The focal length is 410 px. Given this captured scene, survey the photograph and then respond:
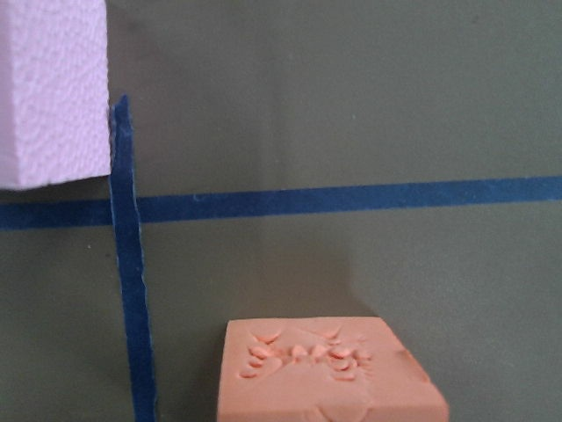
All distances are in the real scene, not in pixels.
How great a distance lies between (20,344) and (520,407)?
0.211m

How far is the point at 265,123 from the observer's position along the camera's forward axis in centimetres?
15.2

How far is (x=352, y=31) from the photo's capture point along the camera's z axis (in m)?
0.149

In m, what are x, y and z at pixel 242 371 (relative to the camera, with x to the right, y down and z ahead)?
(-0.012, 0.049, 0.125)

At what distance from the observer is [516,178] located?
0.535ft

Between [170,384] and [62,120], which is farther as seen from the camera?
[170,384]

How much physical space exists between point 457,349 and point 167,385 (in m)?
0.122

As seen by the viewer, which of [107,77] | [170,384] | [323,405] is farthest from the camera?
[170,384]

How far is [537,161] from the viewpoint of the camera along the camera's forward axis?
0.163m

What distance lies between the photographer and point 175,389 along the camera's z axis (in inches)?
6.48

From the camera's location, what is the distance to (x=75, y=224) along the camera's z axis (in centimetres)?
15.1

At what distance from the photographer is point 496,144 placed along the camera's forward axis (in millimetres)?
160

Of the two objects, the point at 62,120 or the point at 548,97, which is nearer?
the point at 62,120

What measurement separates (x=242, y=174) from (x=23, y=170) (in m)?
0.077

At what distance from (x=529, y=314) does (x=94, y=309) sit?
17.9 centimetres

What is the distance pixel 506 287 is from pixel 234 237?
115mm

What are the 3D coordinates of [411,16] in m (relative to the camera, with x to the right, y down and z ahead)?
(0.048, -0.072, 0.150)

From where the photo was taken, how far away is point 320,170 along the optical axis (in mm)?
156

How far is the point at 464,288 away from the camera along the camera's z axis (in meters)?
0.168

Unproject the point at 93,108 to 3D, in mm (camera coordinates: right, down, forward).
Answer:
(-60, -33, 131)

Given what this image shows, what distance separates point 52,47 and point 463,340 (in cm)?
17.9

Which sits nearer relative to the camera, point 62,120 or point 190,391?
point 62,120

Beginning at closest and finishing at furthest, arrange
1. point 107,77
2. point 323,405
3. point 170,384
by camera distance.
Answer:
1. point 323,405
2. point 107,77
3. point 170,384
